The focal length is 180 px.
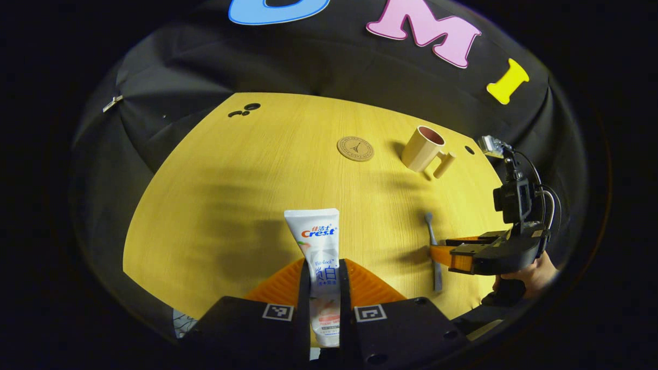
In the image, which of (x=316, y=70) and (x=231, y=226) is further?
(x=316, y=70)

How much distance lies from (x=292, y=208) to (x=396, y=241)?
7.56 inches

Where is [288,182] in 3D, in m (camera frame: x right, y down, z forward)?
(-0.075, -0.005, 0.315)

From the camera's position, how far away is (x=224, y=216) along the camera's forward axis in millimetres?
248

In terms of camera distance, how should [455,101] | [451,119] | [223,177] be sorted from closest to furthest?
[223,177] < [455,101] < [451,119]

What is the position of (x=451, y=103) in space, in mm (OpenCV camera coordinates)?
(476, -359, 474)

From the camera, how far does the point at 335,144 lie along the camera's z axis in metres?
0.410

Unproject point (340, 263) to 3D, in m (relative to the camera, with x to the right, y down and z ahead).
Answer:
(0.010, 0.072, 0.127)

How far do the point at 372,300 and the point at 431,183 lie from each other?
0.400 metres

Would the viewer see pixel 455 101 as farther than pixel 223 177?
Yes

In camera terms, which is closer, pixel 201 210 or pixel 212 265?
pixel 212 265

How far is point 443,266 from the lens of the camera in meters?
0.241

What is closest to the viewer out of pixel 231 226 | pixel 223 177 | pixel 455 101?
pixel 231 226

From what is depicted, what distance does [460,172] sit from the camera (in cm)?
45.5

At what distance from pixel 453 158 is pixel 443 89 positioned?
0.362 metres

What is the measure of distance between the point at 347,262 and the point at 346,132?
1.324 ft

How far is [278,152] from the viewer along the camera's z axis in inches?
14.23

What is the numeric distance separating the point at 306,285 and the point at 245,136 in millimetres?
403

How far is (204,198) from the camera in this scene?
0.847 ft

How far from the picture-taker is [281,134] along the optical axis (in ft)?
1.331

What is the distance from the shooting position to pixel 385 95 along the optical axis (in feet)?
1.733

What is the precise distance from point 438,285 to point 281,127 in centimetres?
53.9

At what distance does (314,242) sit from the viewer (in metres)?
0.109
